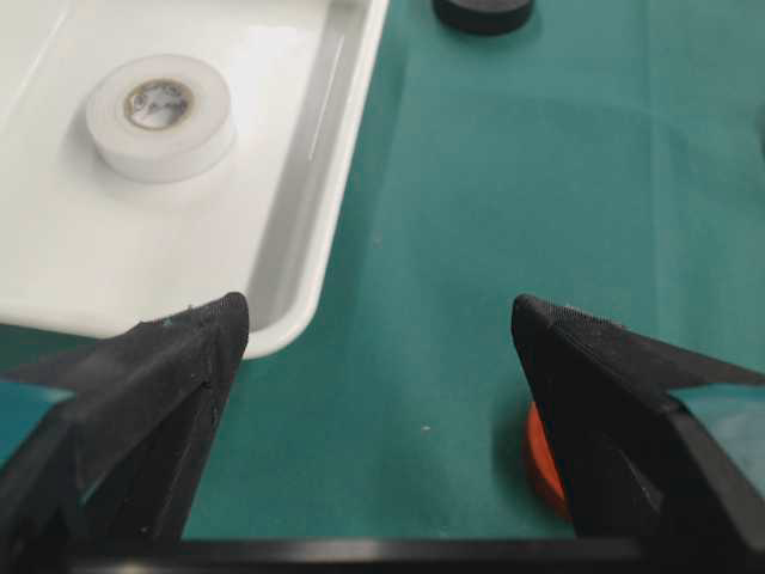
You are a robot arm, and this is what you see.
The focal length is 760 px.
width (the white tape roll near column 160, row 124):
7.3 centimetres
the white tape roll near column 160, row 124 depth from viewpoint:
40.9 centimetres
